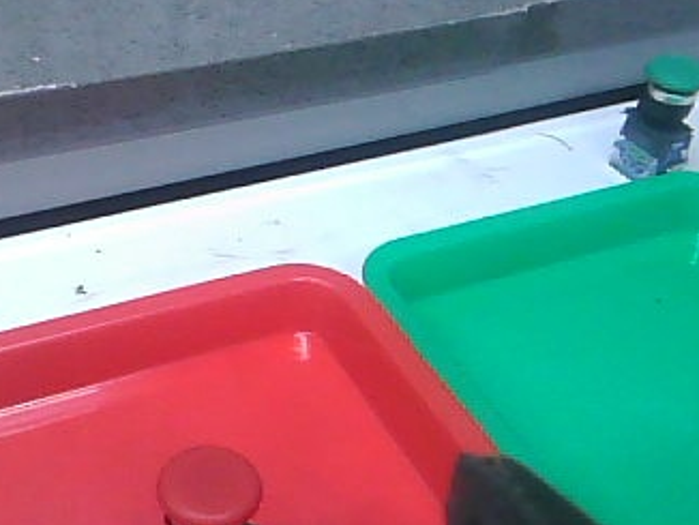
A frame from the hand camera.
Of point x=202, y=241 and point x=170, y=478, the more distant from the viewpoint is point x=202, y=241.
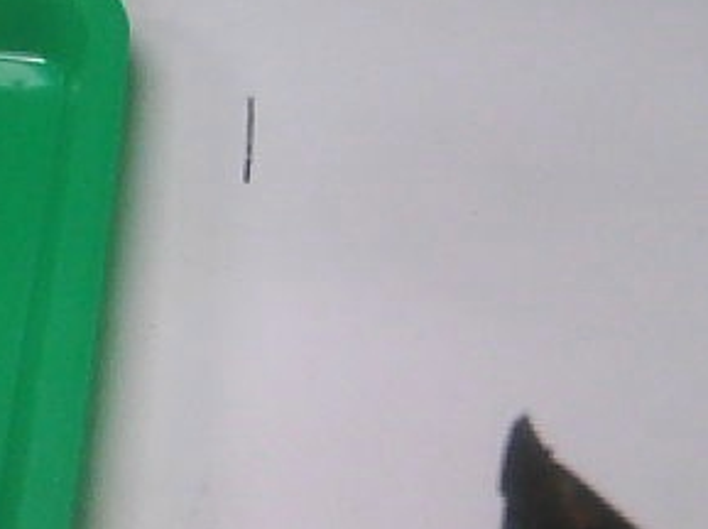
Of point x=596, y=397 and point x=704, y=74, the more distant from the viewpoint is point x=704, y=74.
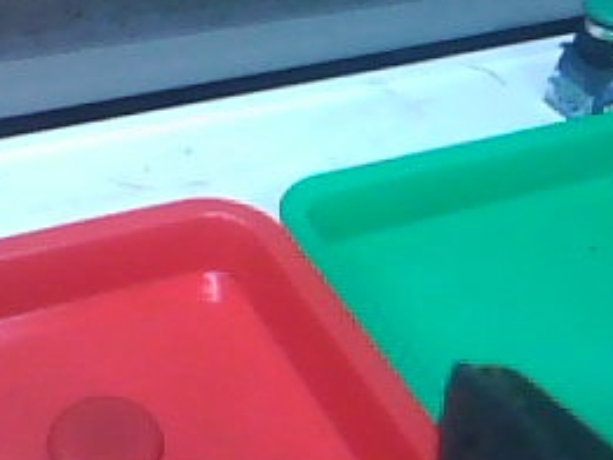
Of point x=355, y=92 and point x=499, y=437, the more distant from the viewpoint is point x=355, y=92.
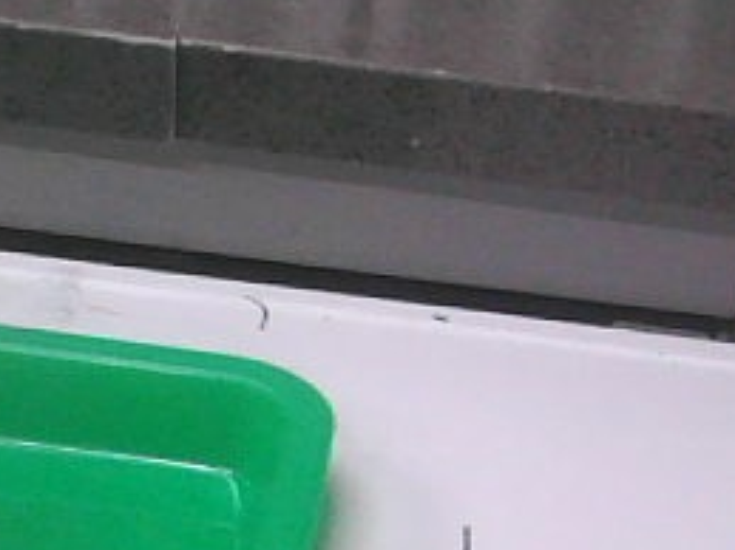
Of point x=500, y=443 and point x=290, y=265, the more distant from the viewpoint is point x=290, y=265.
